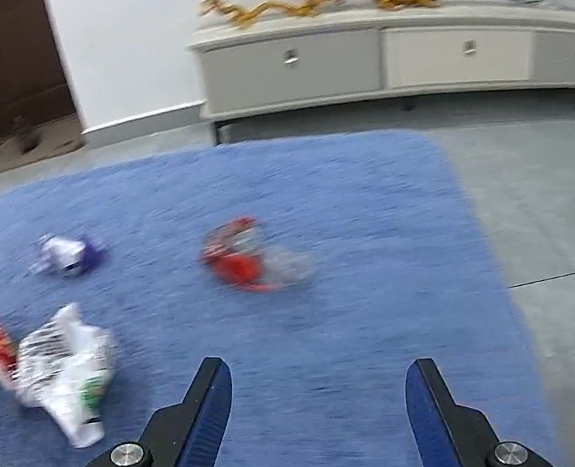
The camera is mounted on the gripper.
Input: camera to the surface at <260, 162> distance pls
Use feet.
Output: 1.5 ft
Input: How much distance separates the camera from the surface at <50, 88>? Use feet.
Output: 7.0 ft
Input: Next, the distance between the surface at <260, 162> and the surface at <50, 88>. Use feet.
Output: 7.4 ft
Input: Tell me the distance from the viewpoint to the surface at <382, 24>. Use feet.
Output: 4.4 ft
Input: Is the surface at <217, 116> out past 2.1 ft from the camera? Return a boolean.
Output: true
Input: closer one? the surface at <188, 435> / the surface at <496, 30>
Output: the surface at <188, 435>
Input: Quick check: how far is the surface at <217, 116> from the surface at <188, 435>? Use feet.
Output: 5.0 ft
